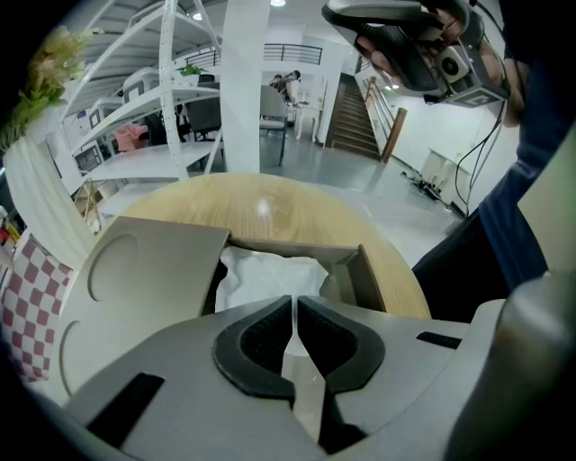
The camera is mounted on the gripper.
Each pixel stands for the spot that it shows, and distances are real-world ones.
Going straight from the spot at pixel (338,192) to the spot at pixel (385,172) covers 5 ft.
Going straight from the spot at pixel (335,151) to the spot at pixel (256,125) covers 6 ft.
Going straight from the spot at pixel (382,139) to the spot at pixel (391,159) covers 2 ft.
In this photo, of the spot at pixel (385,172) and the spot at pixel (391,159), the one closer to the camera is the spot at pixel (385,172).
